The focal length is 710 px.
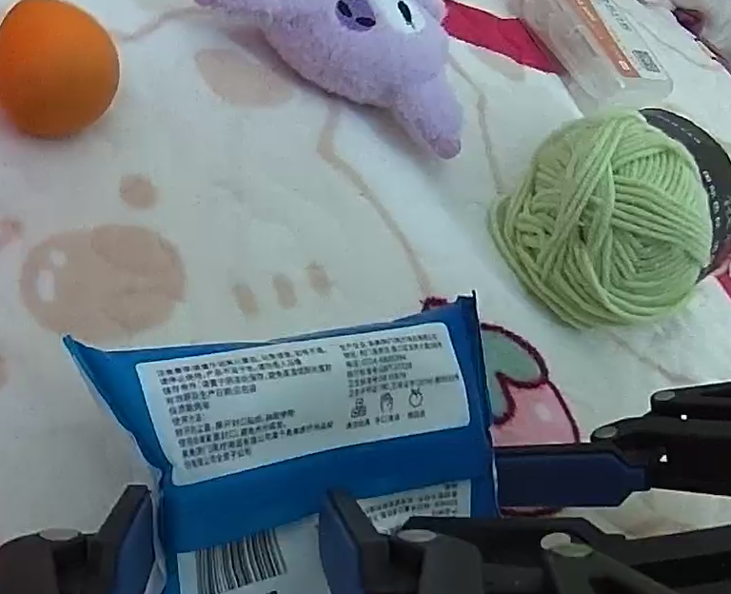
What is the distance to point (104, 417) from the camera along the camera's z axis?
177 mm

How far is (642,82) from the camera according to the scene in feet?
1.129

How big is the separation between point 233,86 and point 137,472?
15.6 cm

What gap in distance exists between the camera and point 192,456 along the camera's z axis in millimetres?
134

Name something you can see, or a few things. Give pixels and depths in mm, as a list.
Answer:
- blue wipes pack (303, 409): 147 mm
- orange ball (55, 67): 189 mm
- purple plush (350, 29): 245 mm
- green yarn ball (607, 228): 232 mm
- orange-white packet (598, 29): 349 mm

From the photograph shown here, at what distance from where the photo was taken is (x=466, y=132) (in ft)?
0.966

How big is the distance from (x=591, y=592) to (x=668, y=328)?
0.792ft

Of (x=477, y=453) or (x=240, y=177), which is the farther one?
(x=240, y=177)

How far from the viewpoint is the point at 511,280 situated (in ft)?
0.879

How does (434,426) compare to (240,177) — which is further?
(240,177)

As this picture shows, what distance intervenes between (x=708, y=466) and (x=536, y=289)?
97mm

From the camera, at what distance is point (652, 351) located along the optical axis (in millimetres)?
289

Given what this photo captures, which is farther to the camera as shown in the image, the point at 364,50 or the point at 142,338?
the point at 364,50

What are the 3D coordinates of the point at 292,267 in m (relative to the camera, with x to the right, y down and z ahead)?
(-0.023, -0.009, 0.227)

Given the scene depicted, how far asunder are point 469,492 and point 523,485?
0.120ft

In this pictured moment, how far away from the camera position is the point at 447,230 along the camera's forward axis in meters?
0.265

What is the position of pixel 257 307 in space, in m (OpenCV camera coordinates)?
(-0.033, 0.003, 0.215)

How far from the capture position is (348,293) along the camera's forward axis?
0.232 meters
